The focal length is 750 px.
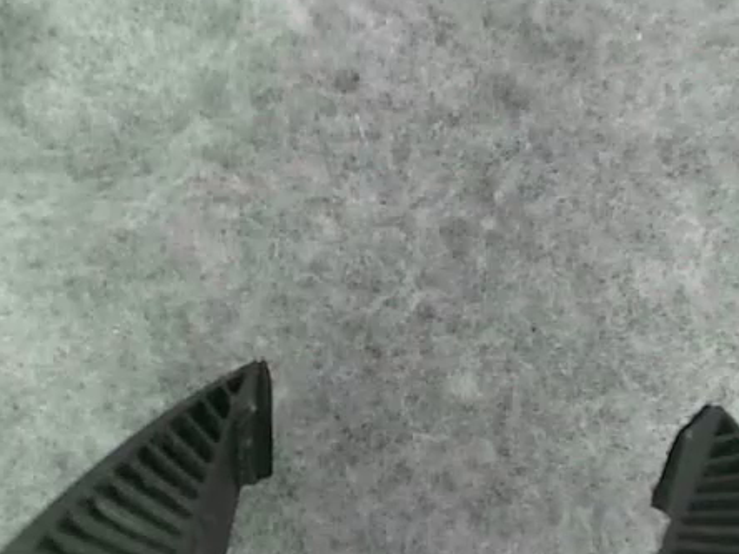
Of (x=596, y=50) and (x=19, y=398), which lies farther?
(x=596, y=50)

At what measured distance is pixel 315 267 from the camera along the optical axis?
13.6 centimetres

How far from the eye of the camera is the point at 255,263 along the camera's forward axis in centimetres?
13.4

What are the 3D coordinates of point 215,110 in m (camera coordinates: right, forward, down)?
(-0.028, 0.135, -0.030)

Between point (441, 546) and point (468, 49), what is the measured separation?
92mm

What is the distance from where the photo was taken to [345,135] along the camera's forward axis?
0.138 meters

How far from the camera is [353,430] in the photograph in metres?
0.134

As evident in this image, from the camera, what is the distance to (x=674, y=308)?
0.147 m

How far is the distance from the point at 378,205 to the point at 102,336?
54 millimetres

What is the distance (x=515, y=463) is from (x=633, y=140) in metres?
0.066

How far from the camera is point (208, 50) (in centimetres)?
13.5

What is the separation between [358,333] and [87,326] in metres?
0.048

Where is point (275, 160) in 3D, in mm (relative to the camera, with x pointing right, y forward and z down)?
(-17, 136, -21)

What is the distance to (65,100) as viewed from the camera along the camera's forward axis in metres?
0.131

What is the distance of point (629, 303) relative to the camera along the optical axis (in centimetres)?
14.6

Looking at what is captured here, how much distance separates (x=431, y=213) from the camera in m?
0.140

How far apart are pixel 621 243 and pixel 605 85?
31 mm

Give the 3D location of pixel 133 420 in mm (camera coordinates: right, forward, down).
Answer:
(-41, 128, 25)

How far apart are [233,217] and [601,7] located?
0.083 m
